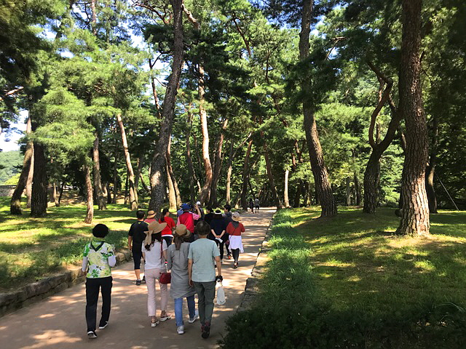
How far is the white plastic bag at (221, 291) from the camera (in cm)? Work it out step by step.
Endpoints: (220, 281), (221, 305)
Real size ~ 34.2 cm
Apparent size = sqrt((221 - 220)**2 + (305 - 281)**2) = 24 px
Focal length ~ 380 px
Distance from the camera = focal length * real size / apparent size = 380 * 34.2 / 24 = 541.5 cm
